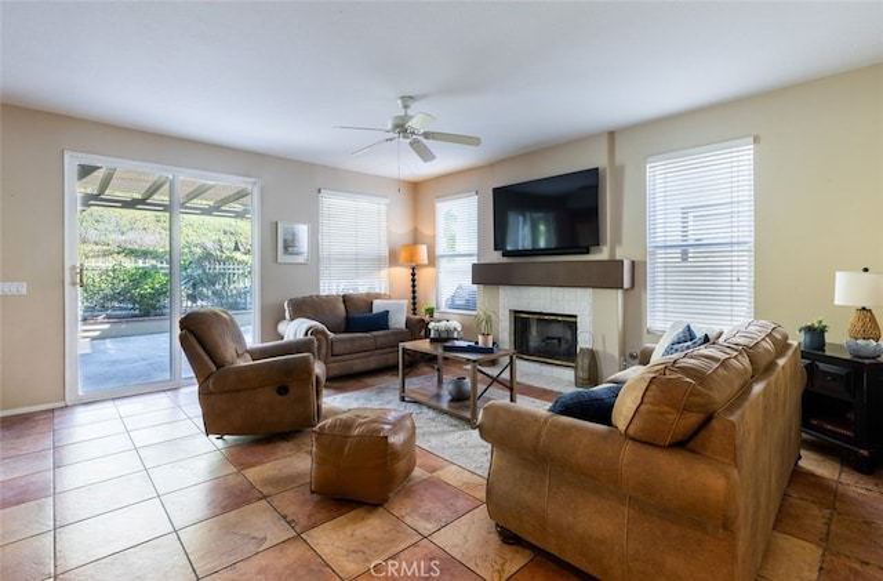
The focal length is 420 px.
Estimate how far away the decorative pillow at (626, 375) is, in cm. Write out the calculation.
Opposite edges: (607, 383), (647, 366)
True size ≈ 29.9 cm
Size in the image = √((647 - 607)² + (383 - 366)²) = 43 px
Depth = focal length · true size / size in the image = 420 · 29.9 / 43 = 292.0 cm
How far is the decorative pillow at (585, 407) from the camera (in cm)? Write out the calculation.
Opposite edges: (548, 409), (612, 424)
True size ≈ 26.9 cm
Size in the image = √((612 - 548)² + (424 - 409)²) = 66 px
Depth = focal length · true size / size in the image = 420 · 26.9 / 66 = 171.2 cm
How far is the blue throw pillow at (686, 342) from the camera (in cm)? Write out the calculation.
Opposite edges: (661, 354), (709, 335)
True size ≈ 34.0 cm
Size in the image = √((709 - 661)² + (354 - 335)²) = 52 px
Depth = focal length · true size / size in the image = 420 · 34.0 / 52 = 274.6 cm
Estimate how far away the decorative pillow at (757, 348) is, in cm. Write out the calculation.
Opposite edges: (725, 332), (767, 369)
True size ≈ 26.8 cm
Size in the image = √((767 - 725)² + (369 - 332)²) = 56 px
Depth = focal length · true size / size in the image = 420 · 26.8 / 56 = 201.0 cm
